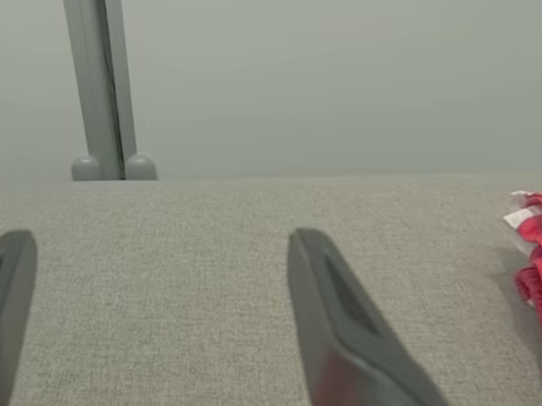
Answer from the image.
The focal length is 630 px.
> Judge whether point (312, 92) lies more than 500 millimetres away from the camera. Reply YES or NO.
YES
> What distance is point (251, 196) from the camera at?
About 442 millimetres
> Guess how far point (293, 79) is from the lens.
About 741 millimetres
